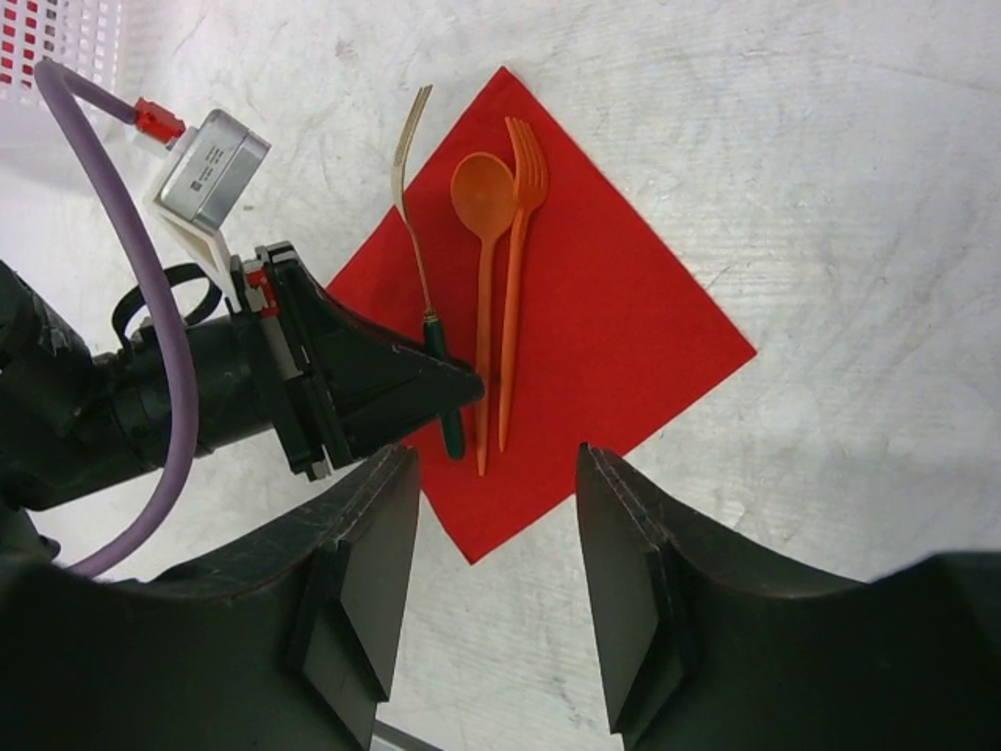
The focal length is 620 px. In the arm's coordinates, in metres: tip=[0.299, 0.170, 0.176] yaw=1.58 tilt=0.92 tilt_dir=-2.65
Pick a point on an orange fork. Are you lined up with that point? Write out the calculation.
Orange fork: pixel (529, 160)
Where the gripper would land, going straight down: (674, 385)
Gap right in the image ≈ -0.073 m
Gap up in the image ≈ 0.112 m
Image right, in the arm's axes = (cos(yaw), sin(yaw)) = (cos(1.58), sin(1.58)) = (-0.009, 1.000)
Image up, in the arm's axes = (-sin(yaw), cos(yaw)) = (-1.000, -0.009)
Move = gap right · image right + gap up · image up = -0.073 · (-0.009, 1.000) + 0.112 · (-1.000, -0.009) = (-0.111, -0.074) m
Target = tip + move = (0.299, 0.170) + (-0.111, -0.074) = (0.188, 0.096) m
Distance to move = √((-0.111)² + (-0.074)²) = 0.133 m
Lined up (within 0.02 m)? 0.133 ≥ 0.02, so no
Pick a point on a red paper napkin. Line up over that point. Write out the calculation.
Red paper napkin: pixel (623, 343)
Where the gripper would land, going straight down: (674, 385)
Gap right in the image ≈ -0.026 m
Gap up in the image ≈ 0.019 m
Image right, in the arm's axes = (cos(yaw), sin(yaw)) = (cos(1.58), sin(1.58)) = (-0.009, 1.000)
Image up, in the arm's axes = (-sin(yaw), cos(yaw)) = (-1.000, -0.009)
Move = gap right · image right + gap up · image up = -0.026 · (-0.009, 1.000) + 0.019 · (-1.000, -0.009) = (-0.019, -0.026) m
Target = tip + move = (0.299, 0.170) + (-0.019, -0.026) = (0.280, 0.144) m
Distance to move = √((-0.019)² + (-0.026)²) = 0.032 m
Lined up before the move (within 0.02 m)? 0.032 ≥ 0.02, so no
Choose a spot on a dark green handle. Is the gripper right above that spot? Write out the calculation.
Dark green handle: pixel (435, 344)
Where the gripper would land, going straight down: (674, 385)
Gap right in the image ≈ -0.109 m
Gap up in the image ≈ 0.018 m
Image right, in the arm's axes = (cos(yaw), sin(yaw)) = (cos(1.58), sin(1.58)) = (-0.009, 1.000)
Image up, in the arm's axes = (-sin(yaw), cos(yaw)) = (-1.000, -0.009)
Move = gap right · image right + gap up · image up = -0.109 · (-0.009, 1.000) + 0.018 · (-1.000, -0.009) = (-0.017, -0.109) m
Target = tip + move = (0.299, 0.170) + (-0.017, -0.109) = (0.282, 0.061) m
Distance to move = √((-0.017)² + (-0.109)²) = 0.110 m
Lined up (within 0.02 m)? 0.110 ≥ 0.02, so no
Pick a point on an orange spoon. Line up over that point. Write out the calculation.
Orange spoon: pixel (480, 179)
Where the gripper would land, going straight down: (674, 385)
Gap right in the image ≈ -0.102 m
Gap up in the image ≈ 0.105 m
Image right, in the arm's axes = (cos(yaw), sin(yaw)) = (cos(1.58), sin(1.58)) = (-0.009, 1.000)
Image up, in the arm's axes = (-sin(yaw), cos(yaw)) = (-1.000, -0.009)
Move = gap right · image right + gap up · image up = -0.102 · (-0.009, 1.000) + 0.105 · (-1.000, -0.009) = (-0.104, -0.103) m
Target = tip + move = (0.299, 0.170) + (-0.104, -0.103) = (0.195, 0.067) m
Distance to move = √((-0.104)² + (-0.103)²) = 0.146 m
Lined up before the move (within 0.02 m)? 0.146 ≥ 0.02, so no
